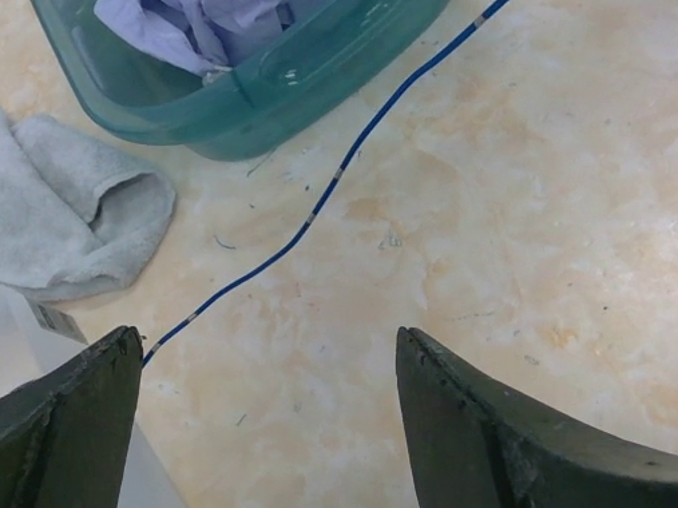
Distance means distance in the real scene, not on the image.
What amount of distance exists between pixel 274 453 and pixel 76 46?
258 millimetres

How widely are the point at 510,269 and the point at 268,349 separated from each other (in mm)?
124

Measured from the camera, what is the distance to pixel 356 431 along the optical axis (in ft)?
0.88

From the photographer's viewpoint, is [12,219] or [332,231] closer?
[332,231]

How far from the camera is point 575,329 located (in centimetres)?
25.4

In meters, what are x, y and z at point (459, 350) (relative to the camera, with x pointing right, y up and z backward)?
(0.053, -0.044, -0.266)

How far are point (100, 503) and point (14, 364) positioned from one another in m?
0.28

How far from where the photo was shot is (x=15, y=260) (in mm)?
348

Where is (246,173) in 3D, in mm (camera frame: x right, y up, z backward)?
(-57, 49, -351)

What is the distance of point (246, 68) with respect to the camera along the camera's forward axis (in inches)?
10.30

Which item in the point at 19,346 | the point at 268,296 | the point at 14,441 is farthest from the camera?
the point at 19,346

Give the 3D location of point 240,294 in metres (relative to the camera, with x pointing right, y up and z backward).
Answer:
(-0.056, -0.023, -0.318)

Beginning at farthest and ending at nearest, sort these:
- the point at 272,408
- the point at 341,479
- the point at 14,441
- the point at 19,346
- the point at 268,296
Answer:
the point at 19,346, the point at 268,296, the point at 272,408, the point at 341,479, the point at 14,441

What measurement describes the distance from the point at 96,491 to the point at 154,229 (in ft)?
0.84

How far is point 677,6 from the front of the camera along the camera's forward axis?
0.30 m

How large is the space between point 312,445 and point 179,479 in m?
0.07

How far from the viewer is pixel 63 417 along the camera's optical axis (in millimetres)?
89

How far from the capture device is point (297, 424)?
0.28 metres

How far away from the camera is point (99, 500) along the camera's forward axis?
10.8 cm

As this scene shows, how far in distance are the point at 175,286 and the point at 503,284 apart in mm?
182

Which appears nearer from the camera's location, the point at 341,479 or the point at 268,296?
the point at 341,479

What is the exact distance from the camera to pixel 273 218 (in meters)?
0.33

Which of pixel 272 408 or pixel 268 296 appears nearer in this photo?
pixel 272 408
